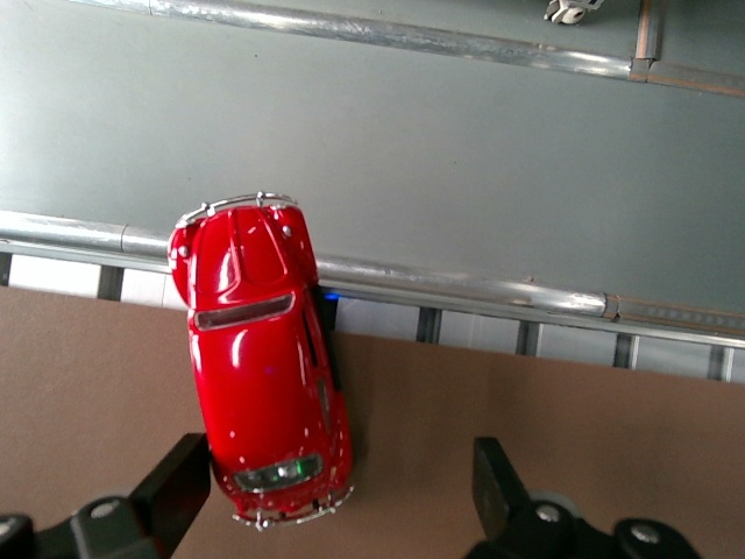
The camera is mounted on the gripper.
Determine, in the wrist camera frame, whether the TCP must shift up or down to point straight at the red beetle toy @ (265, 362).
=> up
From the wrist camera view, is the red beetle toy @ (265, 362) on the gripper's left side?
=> yes
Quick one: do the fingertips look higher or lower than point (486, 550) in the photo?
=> higher
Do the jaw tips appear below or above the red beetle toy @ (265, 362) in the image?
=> below
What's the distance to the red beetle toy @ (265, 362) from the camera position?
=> approximately 129 mm
